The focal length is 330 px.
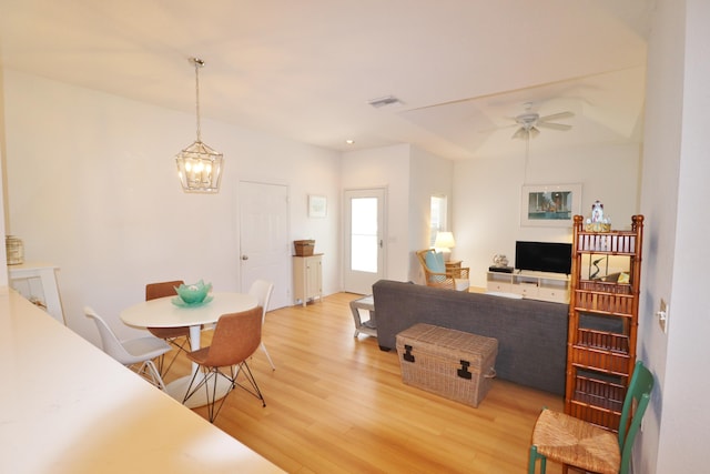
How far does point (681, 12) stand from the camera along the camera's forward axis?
1.32 meters

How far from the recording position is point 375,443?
7.04ft

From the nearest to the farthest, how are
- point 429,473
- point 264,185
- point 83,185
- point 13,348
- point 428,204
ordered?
point 13,348 → point 429,473 → point 83,185 → point 264,185 → point 428,204

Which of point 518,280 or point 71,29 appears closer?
point 71,29

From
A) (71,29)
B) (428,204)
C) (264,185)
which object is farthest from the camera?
(428,204)

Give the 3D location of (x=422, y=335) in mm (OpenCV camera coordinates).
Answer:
(587, 864, 2857)

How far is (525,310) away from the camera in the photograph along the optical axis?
270 centimetres

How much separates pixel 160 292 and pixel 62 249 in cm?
103

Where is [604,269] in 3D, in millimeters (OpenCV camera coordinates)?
(4368, 564, 5730)

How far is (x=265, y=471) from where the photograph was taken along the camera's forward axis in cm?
63

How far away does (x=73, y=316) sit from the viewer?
3232 millimetres

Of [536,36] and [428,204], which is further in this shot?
[428,204]

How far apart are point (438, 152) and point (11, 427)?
21.3 ft

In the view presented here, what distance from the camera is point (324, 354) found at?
350cm

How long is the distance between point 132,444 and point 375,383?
2.47 m

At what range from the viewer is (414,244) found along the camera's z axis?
5.85m

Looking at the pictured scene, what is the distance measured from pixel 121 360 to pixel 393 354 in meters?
2.41

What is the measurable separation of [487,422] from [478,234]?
5071 mm

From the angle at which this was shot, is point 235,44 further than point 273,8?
Yes

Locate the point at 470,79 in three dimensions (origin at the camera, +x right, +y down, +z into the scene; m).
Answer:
(1.06, -1.44, 2.98)

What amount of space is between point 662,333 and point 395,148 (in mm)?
4808

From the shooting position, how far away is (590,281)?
2051 millimetres

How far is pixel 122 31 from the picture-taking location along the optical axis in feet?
7.43
